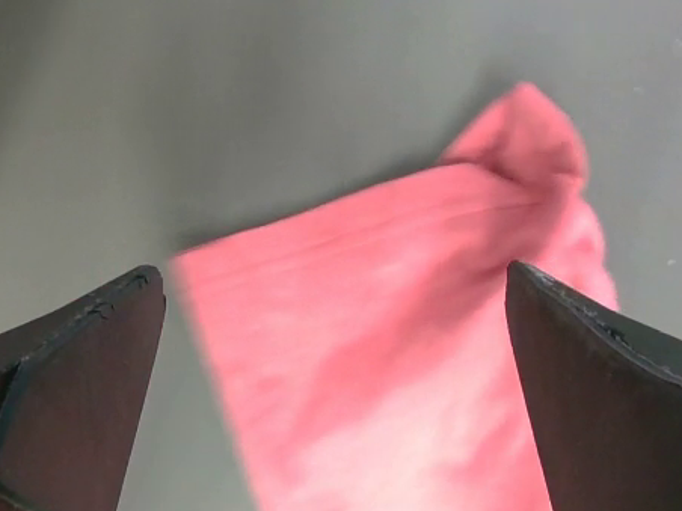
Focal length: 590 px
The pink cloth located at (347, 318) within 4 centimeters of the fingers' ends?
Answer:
Nope.
